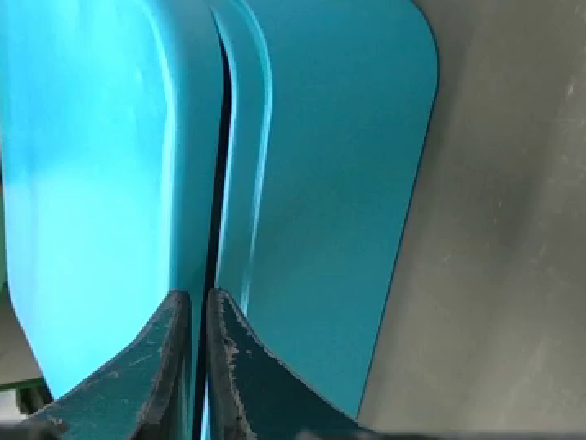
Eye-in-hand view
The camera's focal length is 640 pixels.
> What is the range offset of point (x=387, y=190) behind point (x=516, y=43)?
0.9 in.
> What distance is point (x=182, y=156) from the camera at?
5.2 in.
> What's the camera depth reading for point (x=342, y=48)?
5.7 in.
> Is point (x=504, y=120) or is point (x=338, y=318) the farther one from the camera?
Point (x=338, y=318).
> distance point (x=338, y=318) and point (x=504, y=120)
2.7 in.
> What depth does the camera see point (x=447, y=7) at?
6.3 in.
